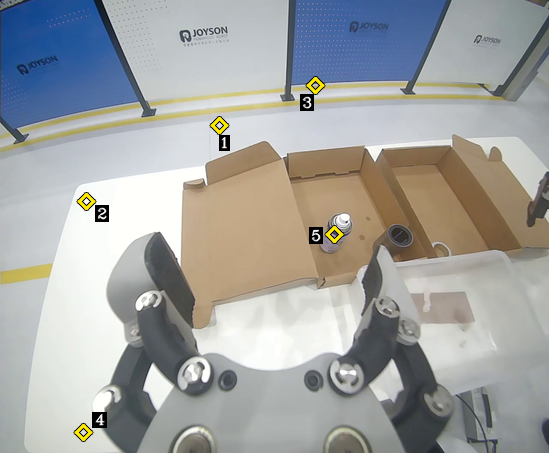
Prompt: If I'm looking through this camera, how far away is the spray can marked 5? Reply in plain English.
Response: The camera is 15.1 inches from the spray can marked 5.

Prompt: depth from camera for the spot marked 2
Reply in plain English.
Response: Close to 20.6 inches.

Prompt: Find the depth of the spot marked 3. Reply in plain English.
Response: Roughly 86.0 inches from the viewpoint.

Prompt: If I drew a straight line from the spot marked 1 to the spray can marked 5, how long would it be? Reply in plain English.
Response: ~76.3 inches

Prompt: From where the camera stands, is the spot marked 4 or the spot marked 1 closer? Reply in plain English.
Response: The spot marked 4, by the look of it.

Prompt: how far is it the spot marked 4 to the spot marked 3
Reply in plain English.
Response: The distance is about 111.7 inches.

